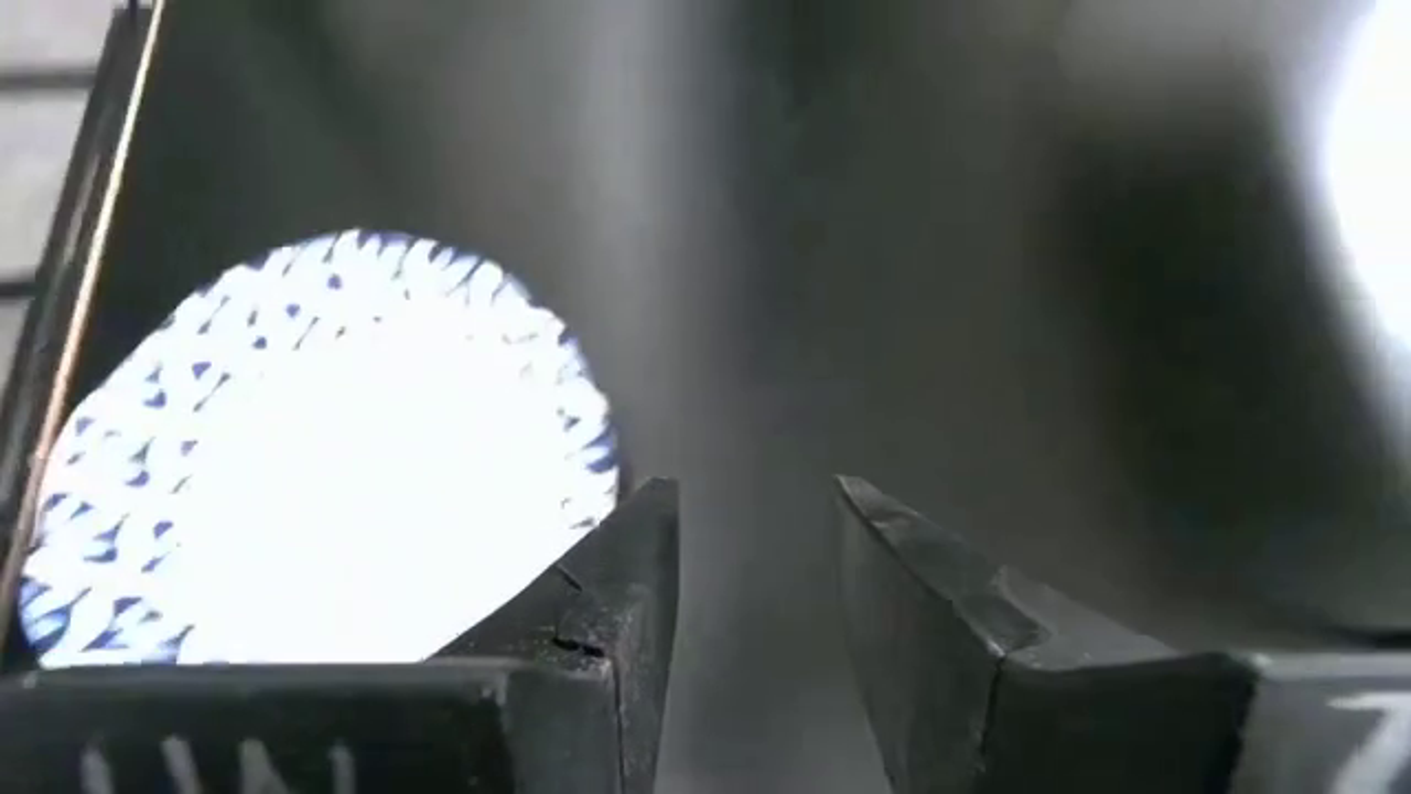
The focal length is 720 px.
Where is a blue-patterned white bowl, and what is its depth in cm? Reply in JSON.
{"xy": [331, 470], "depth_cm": 26.9}
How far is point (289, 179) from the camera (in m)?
0.324
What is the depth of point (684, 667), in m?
0.250
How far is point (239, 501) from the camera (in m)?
0.266
